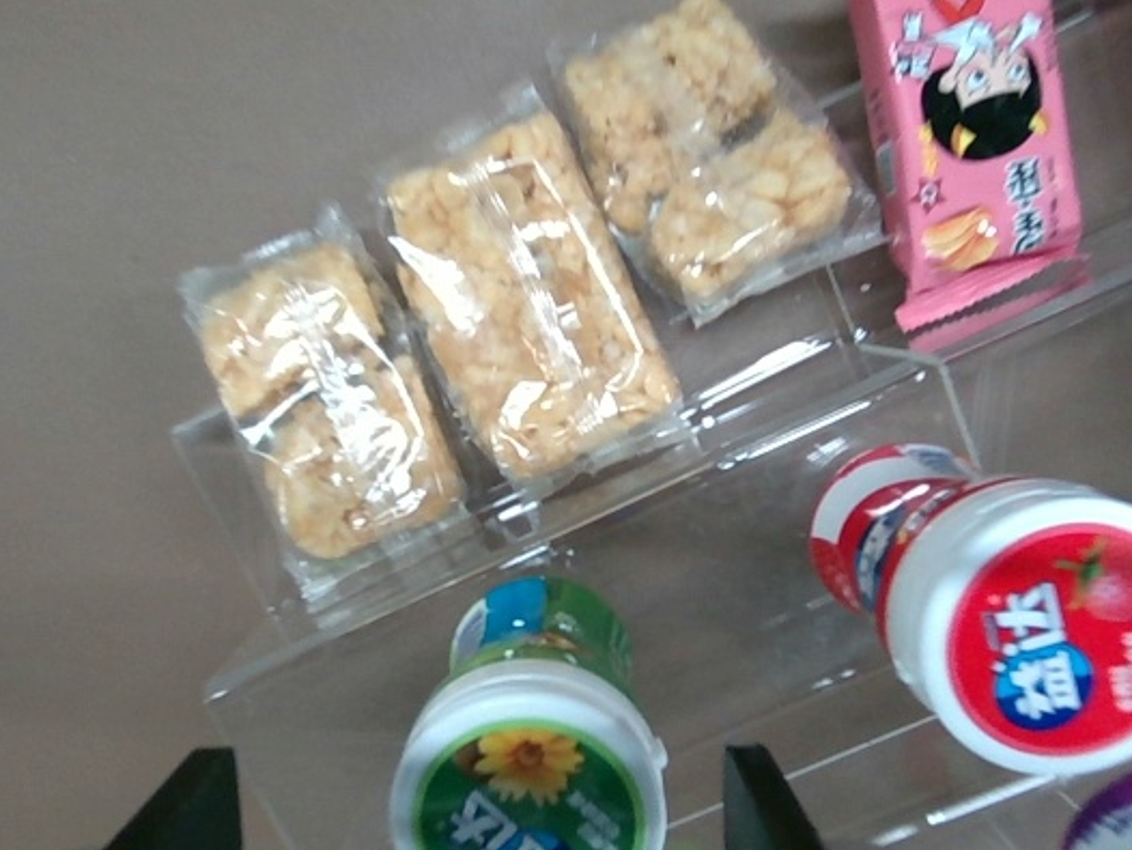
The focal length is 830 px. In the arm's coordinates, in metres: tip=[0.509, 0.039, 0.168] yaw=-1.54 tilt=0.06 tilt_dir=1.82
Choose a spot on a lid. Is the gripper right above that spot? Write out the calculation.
Lid: at (478, 840)
Spot straight below the gripper: (491, 745)
Offset right in the image ≈ -0.004 m
Offset up in the image ≈ -0.020 m
Image right, in the arm's axes = (cos(yaw), sin(yaw)) = (cos(-1.54), sin(-1.54)) = (0.031, -1.000)
Image up, in the arm's axes = (-sin(yaw), cos(yaw)) = (1.000, 0.031)
Move = offset right × image right + offset up × image up = -0.004 × (0.031, -1.000) + (-0.020) × (1.000, 0.031) = (-0.020, 0.003) m
Goal = tip + move = (0.509, 0.039) + (-0.020, 0.003) = (0.489, 0.042) m
Distance to move = √((-0.020)² + 0.003²) = 0.02022 m
Lined up (within 0.02 m)? 0.02022 ≥ 0.02, so no
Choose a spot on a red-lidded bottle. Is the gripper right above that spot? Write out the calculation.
Red-lidded bottle: at (1049, 642)
Spot straight below the gripper: (491, 745)
Offset right in the image ≈ 0.104 m
Offset up in the image ≈ 0.019 m
Image right, in the arm's axes = (cos(yaw), sin(yaw)) = (cos(-1.54), sin(-1.54)) = (0.031, -1.000)
Image up, in the arm's axes = (-sin(yaw), cos(yaw)) = (1.000, 0.031)
Move = offset right × image right + offset up × image up = 0.104 × (0.031, -1.000) + 0.019 × (1.000, 0.031) = (0.022, -0.103) m
Goal = tip + move = (0.509, 0.039) + (0.022, -0.103) = (0.531, -0.064) m
Distance to move = √(0.022² + (-0.103)²) = 0.105 m
Lined up (within 0.02 m)? 0.105 ≥ 0.02, so no
